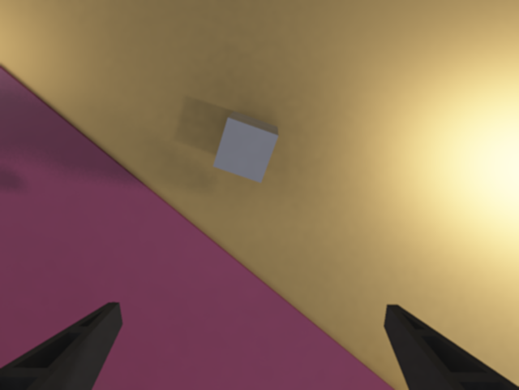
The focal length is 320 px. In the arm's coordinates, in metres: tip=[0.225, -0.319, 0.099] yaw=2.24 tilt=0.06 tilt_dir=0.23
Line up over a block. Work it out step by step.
Block: pixel (246, 146)
Spot straight below the gripper: (260, 219)
Error right in the picture ~ -0.006 m
Error up in the picture ~ 0.048 m
Picture right, in the arm's axes = (cos(yaw), sin(yaw)) = (cos(2.24), sin(2.24)) = (-0.620, 0.784)
Picture up, in the arm's axes = (-sin(yaw), cos(yaw)) = (-0.784, -0.620)
Move = error right * picture right + error up * picture up = -0.006 * (-0.620, 0.784) + 0.048 * (-0.784, -0.620) = (-0.034, -0.034) m
Target = tip + move = (0.225, -0.319) + (-0.034, -0.034) = (0.191, -0.353) m
Distance to move = sqrt((-0.034)**2 + (-0.034)**2) = 0.048 m
Lined up before moving (within 0.02 m)? 0.048 >= 0.02, so no
